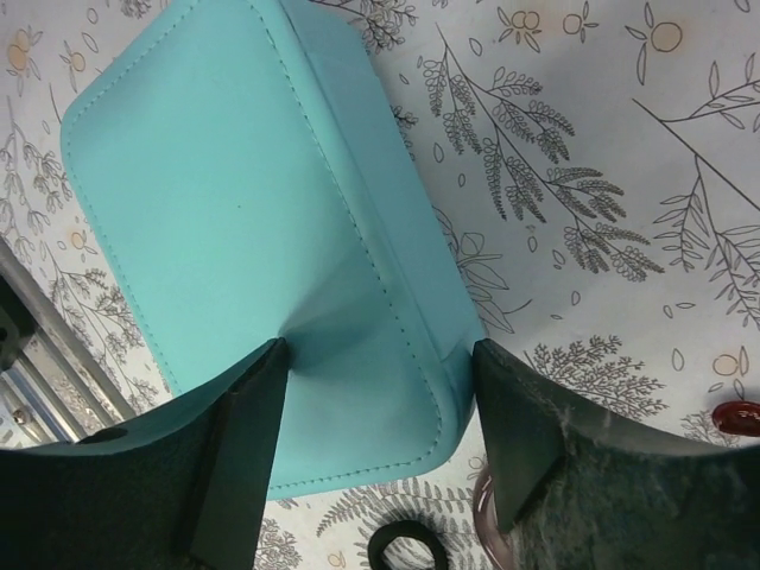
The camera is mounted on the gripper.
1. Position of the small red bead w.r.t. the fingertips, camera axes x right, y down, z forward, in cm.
(11.9, 2.4, 0.4)
